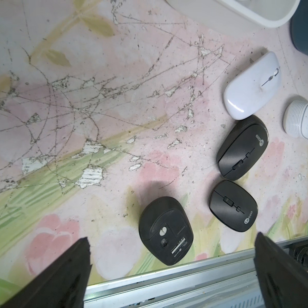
- Would the ribbed white mouse at (301,118) remain out ahead of the end effector after it moves 35 cm forward? Yes or no?
- No.
- Looking at the wrist camera feed, what's the up/down separation between the glossy white mouse at (251,85) and the gripper's pointing line?
- Moving 5.6 cm up aligns it.
- Is the pointing axis of your fingers within 4 cm of the upturned black mouse at (165,232)? Yes or no?
- No.
- Along the gripper's pointing direction, would the upturned black mouse at (165,232) lie beyond a 5 cm advance? Yes or no?
- Yes.
